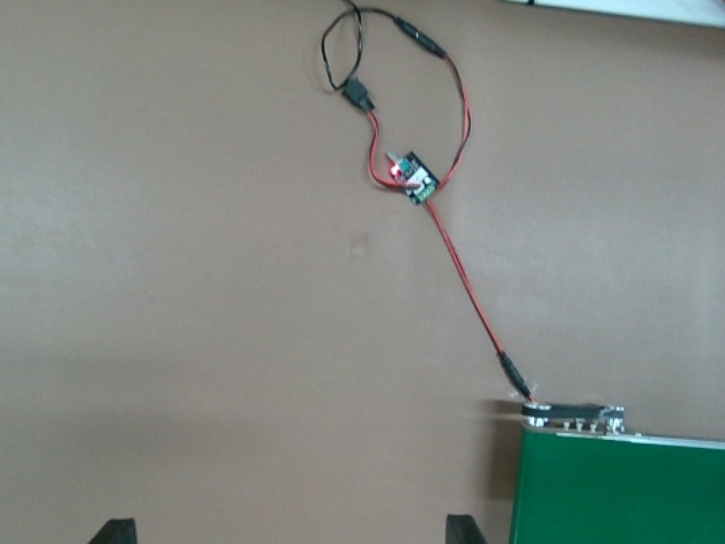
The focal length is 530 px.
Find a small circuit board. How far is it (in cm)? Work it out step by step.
Position in the image: (409, 169)
Endpoints: (393, 153), (429, 195)
Size in pixels = √((429 − 393)² + (195 − 153)²) = 55 px
Real size ≈ 6.2 cm
Distance from the camera = focal length × real size ÷ size in pixels = 530 × 6.2 ÷ 55 = 59.7 cm
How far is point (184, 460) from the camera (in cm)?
59.7
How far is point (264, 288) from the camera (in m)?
0.586
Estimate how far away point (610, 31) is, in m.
0.575
